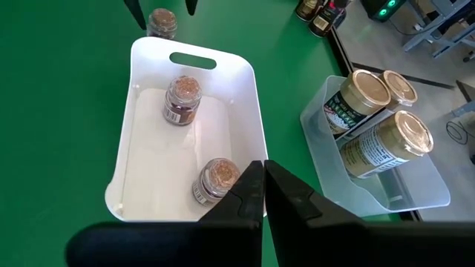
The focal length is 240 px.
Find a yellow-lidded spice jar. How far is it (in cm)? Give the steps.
Location: (396, 142)
Edge pixels: (373, 126), (397, 165)
Span in the image = √((397 - 373)² + (165 - 126)²) = 46 px
Physical span ≈ 5.7 cm
Depth = focal length · physical span / span in the image = 240 · 5.7 / 46 = 29.7 cm
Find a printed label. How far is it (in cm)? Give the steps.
Location: (344, 118)
Edge pixels: (328, 100), (351, 127)
Span in the image = √((351 - 328)² + (127 - 100)²) = 35 px
Physical span ≈ 4.9 cm
Depth = focal length · physical span / span in the image = 240 · 4.9 / 35 = 33.6 cm
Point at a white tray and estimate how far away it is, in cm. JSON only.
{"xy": [165, 152], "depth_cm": 28.9}
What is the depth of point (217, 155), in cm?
31.2
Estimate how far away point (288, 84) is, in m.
0.436
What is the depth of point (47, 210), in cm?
22.2
